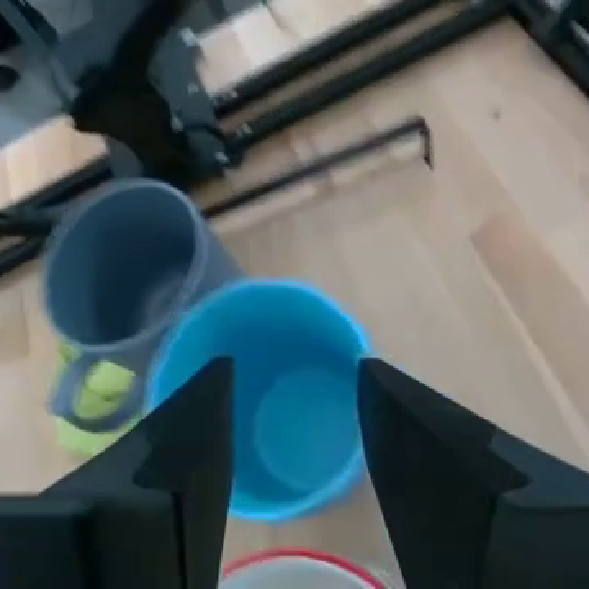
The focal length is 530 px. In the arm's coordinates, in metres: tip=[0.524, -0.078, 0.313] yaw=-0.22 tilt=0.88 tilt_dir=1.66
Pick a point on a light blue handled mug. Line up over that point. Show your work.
Light blue handled mug: pixel (138, 259)
Where the gripper would land: (415, 506)
Offset right in the picture ≈ -0.121 m
Offset up in the picture ≈ 0.118 m
Picture right, in the arm's axes = (cos(yaw), sin(yaw)) = (cos(-0.22), sin(-0.22)) = (0.976, -0.218)
Picture up, in the arm's axes = (-sin(yaw), cos(yaw)) = (0.218, 0.976)
Move = offset right × picture right + offset up × picture up = -0.121 × (0.976, -0.218) + 0.118 × (0.218, 0.976) = (-0.092, 0.142) m
Target = tip + move = (0.524, -0.078) + (-0.092, 0.142) = (0.432, 0.064) m
Length of the move = √((-0.092)² + 0.142²) = 0.169 m
Lined up already (within 0.02 m)? 0.169 ≥ 0.02, so no
